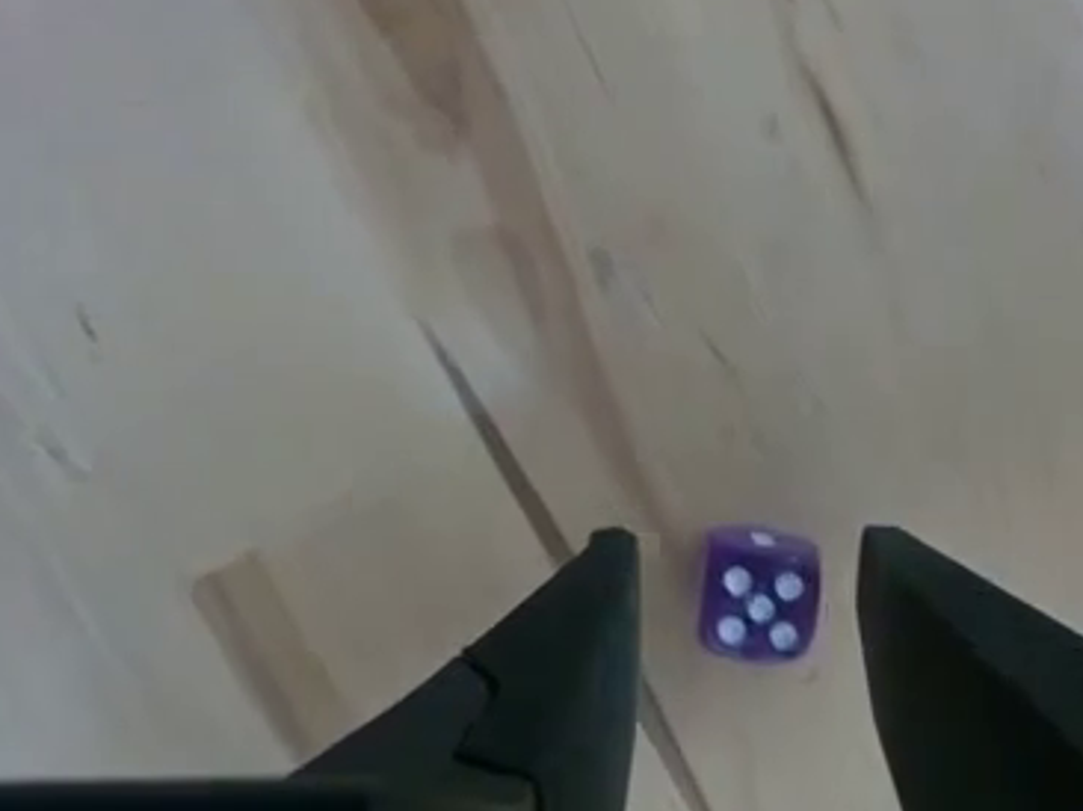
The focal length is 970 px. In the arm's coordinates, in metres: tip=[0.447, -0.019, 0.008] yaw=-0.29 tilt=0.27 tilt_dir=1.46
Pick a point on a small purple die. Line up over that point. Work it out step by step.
Small purple die: pixel (756, 596)
Where the gripper would land: (769, 568)
Error right in the image ~ -0.001 m
Error up in the image ~ -0.003 m
Image right, in the arm's axes = (cos(yaw), sin(yaw)) = (cos(-0.29), sin(-0.29)) = (0.958, -0.286)
Image up, in the arm's axes = (-sin(yaw), cos(yaw)) = (0.286, 0.958)
Move = error right * image right + error up * image up = -0.001 * (0.958, -0.286) + (-0.003) * (0.286, 0.958) = (-0.002, -0.003) m
Target = tip + move = (0.447, -0.019) + (-0.002, -0.003) = (0.445, -0.022) m
Length of the move = sqrt((-0.002)**2 + (-0.003)**2) = 0.004 m
Lined up already (within 0.02 m)? 0.004 < 0.02, so yes
